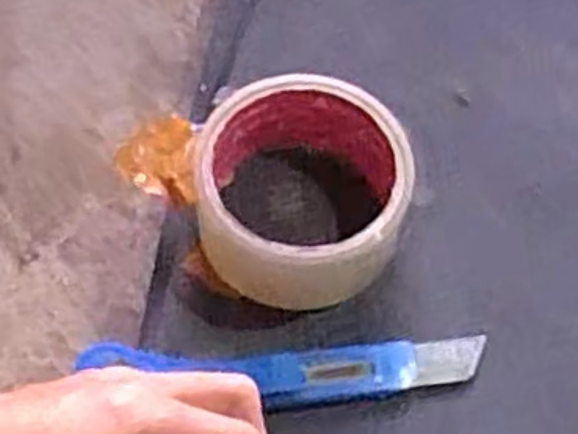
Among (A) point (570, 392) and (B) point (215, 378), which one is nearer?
(B) point (215, 378)

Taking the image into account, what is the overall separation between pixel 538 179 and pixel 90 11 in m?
0.285

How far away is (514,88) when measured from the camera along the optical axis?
46.6 cm

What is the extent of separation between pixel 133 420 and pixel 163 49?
0.951 ft

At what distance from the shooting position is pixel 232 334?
40.2 centimetres

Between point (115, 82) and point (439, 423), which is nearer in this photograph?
point (439, 423)

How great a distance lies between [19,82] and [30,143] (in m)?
0.042

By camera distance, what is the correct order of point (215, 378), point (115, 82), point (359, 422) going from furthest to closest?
point (115, 82) > point (359, 422) > point (215, 378)

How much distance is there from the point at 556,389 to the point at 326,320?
0.098m

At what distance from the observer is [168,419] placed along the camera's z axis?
31.2 centimetres

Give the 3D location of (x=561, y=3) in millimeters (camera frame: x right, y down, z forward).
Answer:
(142, -111, 490)

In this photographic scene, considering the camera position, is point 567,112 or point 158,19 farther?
point 158,19

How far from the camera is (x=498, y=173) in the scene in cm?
44.1

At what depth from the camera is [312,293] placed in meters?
0.399

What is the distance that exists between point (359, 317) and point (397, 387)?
0.109 feet

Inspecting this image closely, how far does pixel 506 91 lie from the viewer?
1.528 feet

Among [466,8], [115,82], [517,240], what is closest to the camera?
[517,240]

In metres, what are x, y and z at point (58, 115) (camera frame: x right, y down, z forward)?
(-0.127, -0.056, 0.524)

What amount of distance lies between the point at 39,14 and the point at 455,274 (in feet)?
0.986

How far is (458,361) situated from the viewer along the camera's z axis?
39.2cm

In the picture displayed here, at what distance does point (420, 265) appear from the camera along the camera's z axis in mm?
416

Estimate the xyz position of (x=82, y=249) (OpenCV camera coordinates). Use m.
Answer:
(-0.105, 0.017, 0.484)

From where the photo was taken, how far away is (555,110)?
45.8 centimetres
